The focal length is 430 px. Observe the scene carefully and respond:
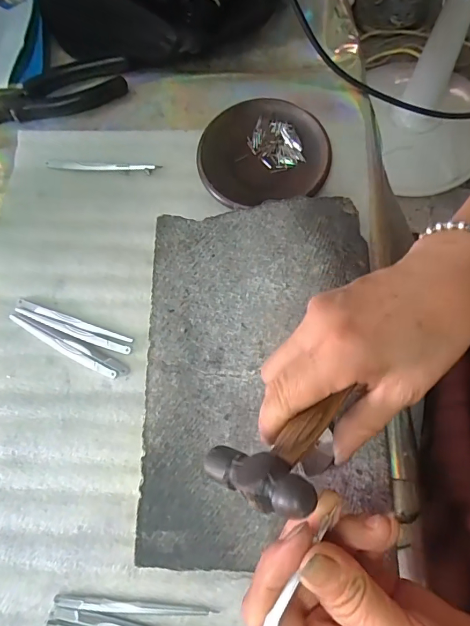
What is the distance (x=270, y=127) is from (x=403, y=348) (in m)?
0.27

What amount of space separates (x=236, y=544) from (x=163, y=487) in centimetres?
5.4

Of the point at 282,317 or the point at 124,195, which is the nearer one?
the point at 282,317

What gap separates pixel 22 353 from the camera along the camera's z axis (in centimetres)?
34.0

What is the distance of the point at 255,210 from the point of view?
1.019ft

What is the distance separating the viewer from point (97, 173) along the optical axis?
391mm

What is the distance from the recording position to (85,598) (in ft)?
0.94

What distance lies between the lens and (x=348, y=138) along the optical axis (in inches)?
15.21

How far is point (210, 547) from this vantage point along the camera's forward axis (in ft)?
0.80

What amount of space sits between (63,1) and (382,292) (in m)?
0.43

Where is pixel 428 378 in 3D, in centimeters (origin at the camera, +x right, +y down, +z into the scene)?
(9.6, 3.2, 21.1)

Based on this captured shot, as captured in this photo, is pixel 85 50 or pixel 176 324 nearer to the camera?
pixel 176 324

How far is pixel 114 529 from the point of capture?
300 mm

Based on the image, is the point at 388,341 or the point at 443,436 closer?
the point at 388,341

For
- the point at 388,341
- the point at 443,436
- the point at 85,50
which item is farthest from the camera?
the point at 85,50

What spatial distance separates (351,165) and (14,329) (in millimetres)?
319

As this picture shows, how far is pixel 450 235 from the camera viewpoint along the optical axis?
0.24 metres

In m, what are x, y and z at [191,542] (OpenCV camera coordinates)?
(-0.025, 0.132, 0.245)

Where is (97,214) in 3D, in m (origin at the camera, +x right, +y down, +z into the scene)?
(-0.121, -0.087, 0.376)

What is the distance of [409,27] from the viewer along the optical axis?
3.582 feet

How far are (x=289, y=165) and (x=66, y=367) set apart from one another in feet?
0.84

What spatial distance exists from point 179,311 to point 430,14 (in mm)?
1207

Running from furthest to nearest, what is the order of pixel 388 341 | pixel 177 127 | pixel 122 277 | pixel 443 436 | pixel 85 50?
pixel 85 50, pixel 177 127, pixel 122 277, pixel 443 436, pixel 388 341
